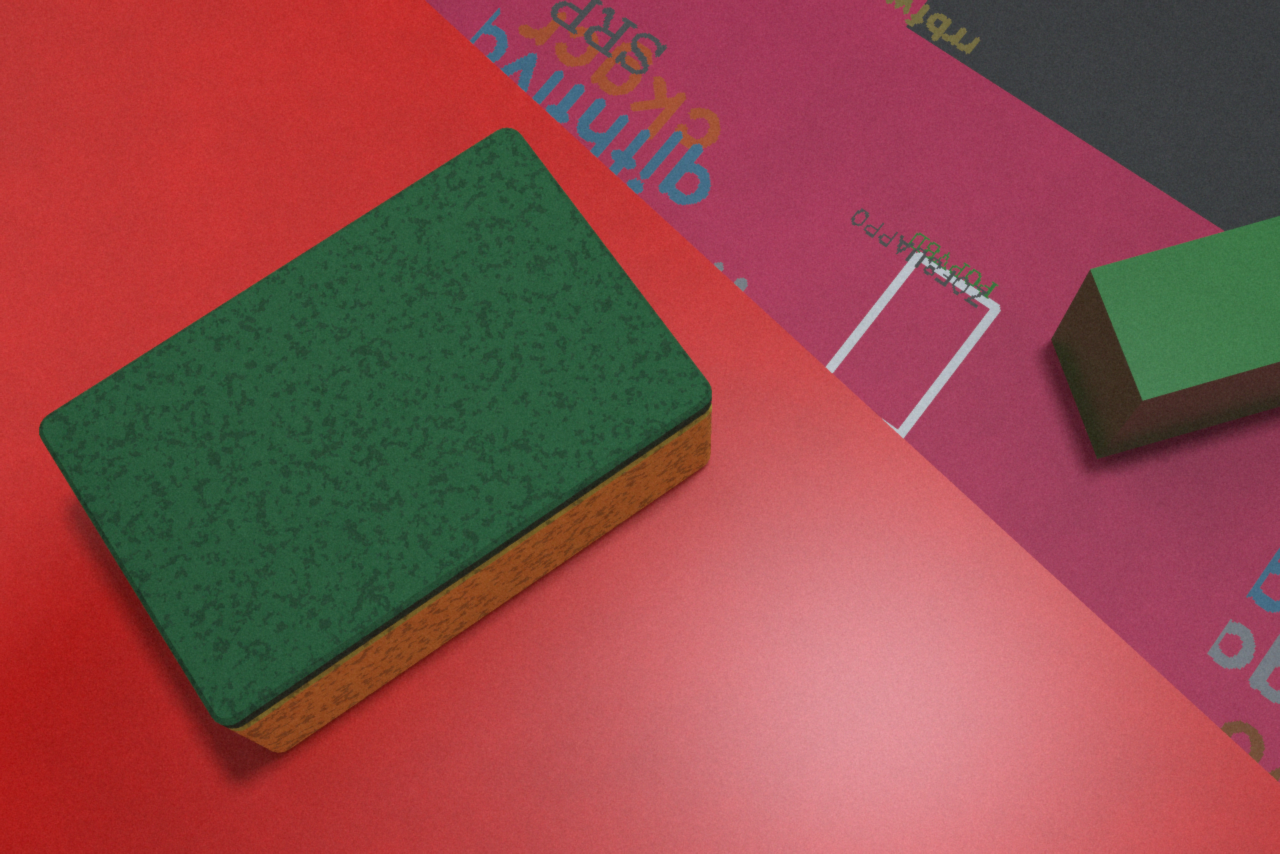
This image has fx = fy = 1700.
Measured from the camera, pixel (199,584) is 11.7 in away.
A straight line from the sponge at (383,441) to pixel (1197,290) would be 5.9 in long.
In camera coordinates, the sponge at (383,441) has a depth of 11.9 in.
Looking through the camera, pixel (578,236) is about 12.4 in away.
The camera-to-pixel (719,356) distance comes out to 13.8 in.
